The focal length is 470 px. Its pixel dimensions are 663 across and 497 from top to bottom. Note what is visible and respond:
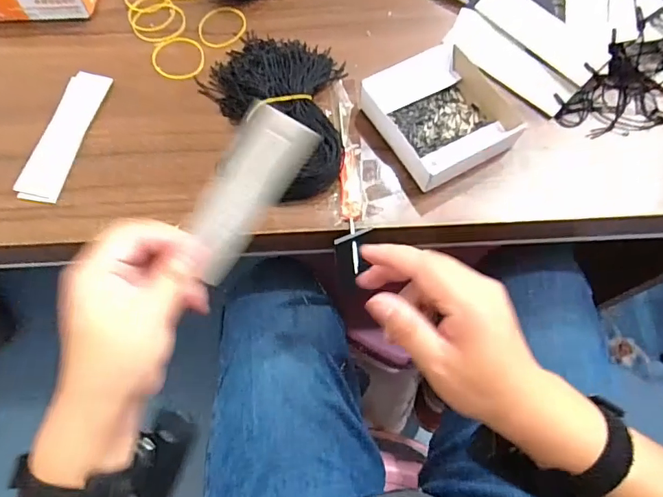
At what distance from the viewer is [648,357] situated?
1.07 metres

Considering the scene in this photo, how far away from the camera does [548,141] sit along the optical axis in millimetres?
410

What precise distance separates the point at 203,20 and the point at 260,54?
0.09 metres

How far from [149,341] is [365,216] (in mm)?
186

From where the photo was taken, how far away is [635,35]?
1.304 ft

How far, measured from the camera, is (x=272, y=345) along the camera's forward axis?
1.528 ft

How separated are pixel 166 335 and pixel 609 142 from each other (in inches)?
15.32

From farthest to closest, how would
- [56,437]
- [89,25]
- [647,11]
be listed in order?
[89,25], [647,11], [56,437]

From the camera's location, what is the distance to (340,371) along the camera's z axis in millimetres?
502

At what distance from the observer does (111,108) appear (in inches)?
16.57

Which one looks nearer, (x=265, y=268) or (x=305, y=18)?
(x=305, y=18)

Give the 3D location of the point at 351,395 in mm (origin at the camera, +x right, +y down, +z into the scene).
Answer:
(21, 158, 507)

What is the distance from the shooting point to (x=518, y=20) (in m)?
0.43

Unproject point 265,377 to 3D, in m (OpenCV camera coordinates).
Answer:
(-0.064, 0.125, 0.457)

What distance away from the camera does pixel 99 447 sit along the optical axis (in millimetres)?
276

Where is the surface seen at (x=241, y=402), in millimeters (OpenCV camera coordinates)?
(-87, 148, 455)

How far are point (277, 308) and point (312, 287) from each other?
49mm

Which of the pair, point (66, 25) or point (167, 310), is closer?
point (167, 310)

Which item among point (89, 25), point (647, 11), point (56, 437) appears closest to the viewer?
point (56, 437)

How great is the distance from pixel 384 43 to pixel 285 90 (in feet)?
0.39

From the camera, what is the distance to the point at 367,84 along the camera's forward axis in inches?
15.47

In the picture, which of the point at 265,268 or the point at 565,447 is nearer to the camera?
the point at 565,447

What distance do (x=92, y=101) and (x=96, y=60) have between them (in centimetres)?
5.3
